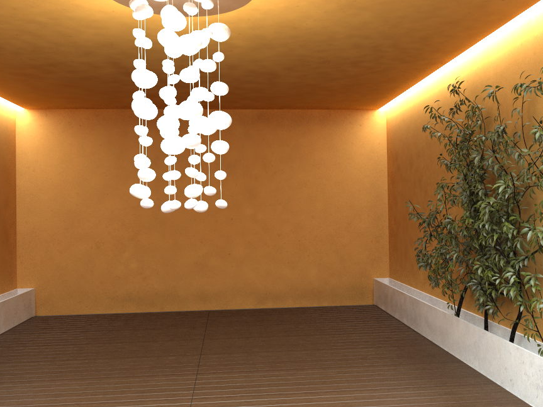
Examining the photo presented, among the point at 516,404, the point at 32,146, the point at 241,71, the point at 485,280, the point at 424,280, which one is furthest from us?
the point at 32,146

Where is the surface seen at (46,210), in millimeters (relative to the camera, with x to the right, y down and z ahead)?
(-3269, 100, 8191)

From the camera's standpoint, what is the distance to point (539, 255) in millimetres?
4373

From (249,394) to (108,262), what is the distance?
444cm

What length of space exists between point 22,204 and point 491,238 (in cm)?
660

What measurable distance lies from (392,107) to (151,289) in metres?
4.47

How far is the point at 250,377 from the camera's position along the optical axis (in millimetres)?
4933

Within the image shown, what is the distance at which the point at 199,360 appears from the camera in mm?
5530

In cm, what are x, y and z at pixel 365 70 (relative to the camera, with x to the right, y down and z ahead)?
(104, -147, 613)

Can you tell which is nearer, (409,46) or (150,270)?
(409,46)

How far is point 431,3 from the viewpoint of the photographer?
13.5ft

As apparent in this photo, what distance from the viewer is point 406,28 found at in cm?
469

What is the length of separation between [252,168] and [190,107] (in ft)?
16.8

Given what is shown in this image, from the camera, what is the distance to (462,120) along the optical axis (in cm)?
540

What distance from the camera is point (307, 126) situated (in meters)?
8.49

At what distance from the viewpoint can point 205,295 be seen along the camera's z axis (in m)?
8.35

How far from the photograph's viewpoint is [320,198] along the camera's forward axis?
8498 millimetres

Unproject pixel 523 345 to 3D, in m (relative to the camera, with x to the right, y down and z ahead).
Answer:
(2.10, 1.18, 4.60)

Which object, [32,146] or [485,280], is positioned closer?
[485,280]

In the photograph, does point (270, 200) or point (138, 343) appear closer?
point (138, 343)

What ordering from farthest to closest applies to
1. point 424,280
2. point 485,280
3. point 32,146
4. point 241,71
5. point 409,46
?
point 32,146
point 424,280
point 241,71
point 409,46
point 485,280

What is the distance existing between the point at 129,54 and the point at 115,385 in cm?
305

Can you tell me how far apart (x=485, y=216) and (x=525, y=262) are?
0.44 meters
